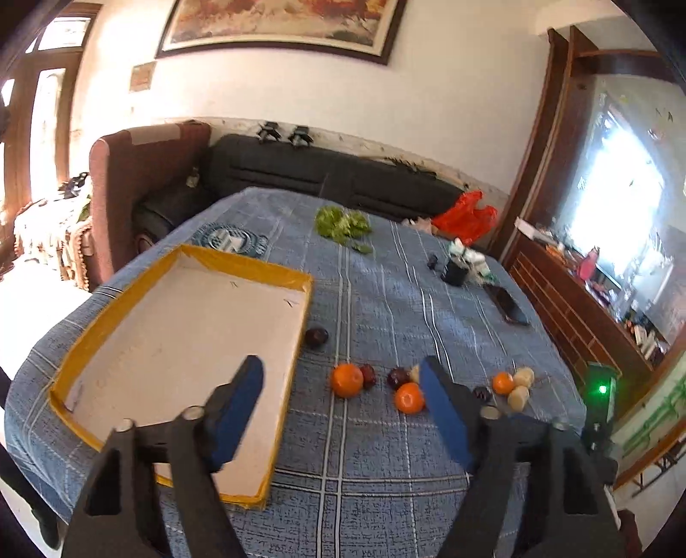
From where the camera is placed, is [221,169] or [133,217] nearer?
[133,217]

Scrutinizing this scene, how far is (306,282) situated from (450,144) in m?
1.756

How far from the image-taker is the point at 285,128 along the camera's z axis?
1531 mm

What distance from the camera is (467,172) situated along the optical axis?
1657 millimetres

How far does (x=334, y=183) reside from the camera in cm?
151.6

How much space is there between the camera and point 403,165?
162.6 centimetres

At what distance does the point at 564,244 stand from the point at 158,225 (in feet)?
7.120

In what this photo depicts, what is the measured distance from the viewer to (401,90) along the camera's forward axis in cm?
138.1

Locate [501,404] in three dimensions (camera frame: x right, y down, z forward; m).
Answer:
(0.233, 0.169, 0.307)

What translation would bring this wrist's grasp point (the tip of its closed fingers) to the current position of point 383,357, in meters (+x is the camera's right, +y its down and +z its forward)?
(0.056, 0.058, 0.212)

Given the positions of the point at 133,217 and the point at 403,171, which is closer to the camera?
the point at 133,217

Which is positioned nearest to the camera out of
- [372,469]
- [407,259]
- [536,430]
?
[536,430]

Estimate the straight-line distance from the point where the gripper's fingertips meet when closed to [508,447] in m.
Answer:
0.090

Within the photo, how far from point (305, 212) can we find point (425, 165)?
1352mm

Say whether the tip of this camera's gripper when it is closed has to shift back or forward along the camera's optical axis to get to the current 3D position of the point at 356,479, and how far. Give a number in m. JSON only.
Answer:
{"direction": "forward", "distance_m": 0.066}

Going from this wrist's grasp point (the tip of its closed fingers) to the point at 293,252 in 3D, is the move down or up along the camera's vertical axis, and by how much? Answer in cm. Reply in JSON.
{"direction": "up", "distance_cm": 10.5}

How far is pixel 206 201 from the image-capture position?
1394 millimetres

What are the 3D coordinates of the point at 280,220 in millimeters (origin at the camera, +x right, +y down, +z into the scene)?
(-149, -164, 613)

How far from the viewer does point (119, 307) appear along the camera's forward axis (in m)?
0.237

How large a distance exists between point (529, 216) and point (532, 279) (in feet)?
1.474

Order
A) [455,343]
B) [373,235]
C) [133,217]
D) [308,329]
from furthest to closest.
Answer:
[133,217] → [373,235] → [455,343] → [308,329]

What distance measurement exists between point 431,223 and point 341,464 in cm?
137.4

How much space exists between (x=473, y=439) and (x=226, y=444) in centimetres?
7.7

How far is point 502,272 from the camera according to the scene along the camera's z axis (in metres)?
0.721

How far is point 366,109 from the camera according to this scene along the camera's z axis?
147.6 cm

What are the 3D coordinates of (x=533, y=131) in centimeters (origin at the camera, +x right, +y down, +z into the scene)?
(129.9, -106.7, 119.6)

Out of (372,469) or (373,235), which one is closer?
(372,469)
